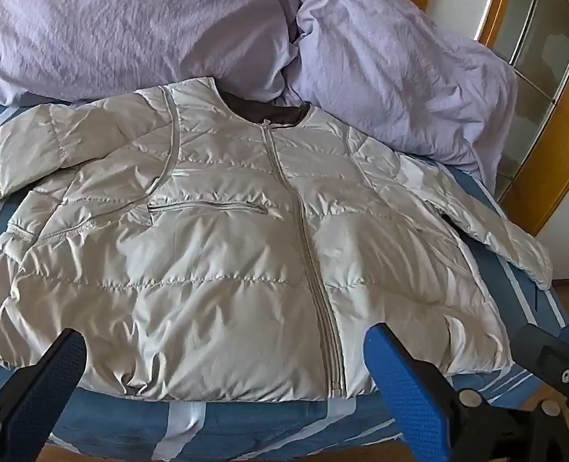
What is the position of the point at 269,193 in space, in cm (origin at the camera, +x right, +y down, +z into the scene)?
(-1.6, -4.1, 37.5)

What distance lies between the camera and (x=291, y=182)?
435 millimetres

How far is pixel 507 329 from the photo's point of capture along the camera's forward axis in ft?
1.203

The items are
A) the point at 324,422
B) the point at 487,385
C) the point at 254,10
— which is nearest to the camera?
the point at 324,422

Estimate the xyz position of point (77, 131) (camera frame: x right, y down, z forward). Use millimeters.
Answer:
(-266, -135, 369)

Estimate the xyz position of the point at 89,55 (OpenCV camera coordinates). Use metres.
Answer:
(-0.331, -0.317, 0.464)

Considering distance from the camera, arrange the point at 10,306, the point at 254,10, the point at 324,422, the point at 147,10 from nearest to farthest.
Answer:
the point at 10,306
the point at 324,422
the point at 147,10
the point at 254,10

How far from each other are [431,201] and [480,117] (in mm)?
367

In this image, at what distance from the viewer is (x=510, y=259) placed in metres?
0.439

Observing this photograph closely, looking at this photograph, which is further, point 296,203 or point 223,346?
point 296,203

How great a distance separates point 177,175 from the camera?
37.3 centimetres

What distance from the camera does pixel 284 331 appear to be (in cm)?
24.1

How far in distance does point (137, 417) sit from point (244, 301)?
124mm

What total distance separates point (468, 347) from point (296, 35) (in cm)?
64.4

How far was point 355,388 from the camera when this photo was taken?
23.3 centimetres

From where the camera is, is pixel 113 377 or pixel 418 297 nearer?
pixel 113 377

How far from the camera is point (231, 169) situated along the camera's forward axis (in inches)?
16.06

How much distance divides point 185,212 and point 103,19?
426mm

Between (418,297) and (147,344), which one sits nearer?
(147,344)

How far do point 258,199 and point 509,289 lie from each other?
39.3 centimetres

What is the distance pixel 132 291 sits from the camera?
0.252 meters

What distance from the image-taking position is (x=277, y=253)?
0.980 ft

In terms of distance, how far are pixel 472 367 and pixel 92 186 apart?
1.443 feet
